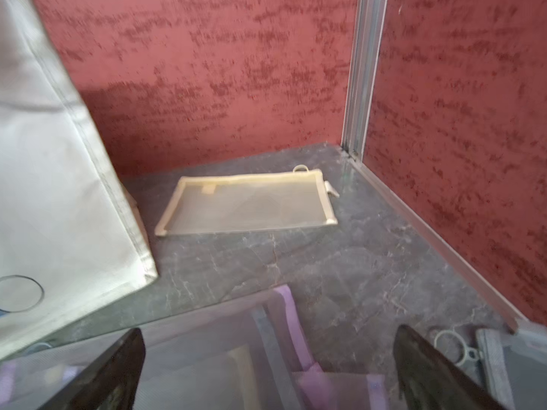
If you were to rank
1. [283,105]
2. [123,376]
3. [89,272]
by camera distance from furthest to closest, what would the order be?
1. [283,105]
2. [89,272]
3. [123,376]

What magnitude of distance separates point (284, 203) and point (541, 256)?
26.3 centimetres

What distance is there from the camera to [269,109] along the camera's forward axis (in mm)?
459

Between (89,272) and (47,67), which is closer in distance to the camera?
(47,67)

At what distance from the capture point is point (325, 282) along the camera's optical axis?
0.850 ft

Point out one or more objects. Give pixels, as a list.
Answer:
- purple-edged pouch (219, 370)

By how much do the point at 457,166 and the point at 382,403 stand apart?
27.1 centimetres

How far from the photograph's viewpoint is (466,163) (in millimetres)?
309

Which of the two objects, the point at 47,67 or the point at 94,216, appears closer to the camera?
the point at 47,67

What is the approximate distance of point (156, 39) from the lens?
14.07 inches

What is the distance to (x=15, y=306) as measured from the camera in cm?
20.8

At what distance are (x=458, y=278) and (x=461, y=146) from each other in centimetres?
15.0

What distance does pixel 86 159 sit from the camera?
193mm

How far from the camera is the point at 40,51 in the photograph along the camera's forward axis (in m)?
0.151

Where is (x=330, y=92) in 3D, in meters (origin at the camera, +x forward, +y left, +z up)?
(0.474, -0.105, 0.195)

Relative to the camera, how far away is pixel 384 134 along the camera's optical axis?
0.450 meters

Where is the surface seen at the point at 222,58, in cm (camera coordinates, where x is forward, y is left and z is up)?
(39.4, 8.1, 21.7)

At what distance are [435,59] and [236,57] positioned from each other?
27.8 cm
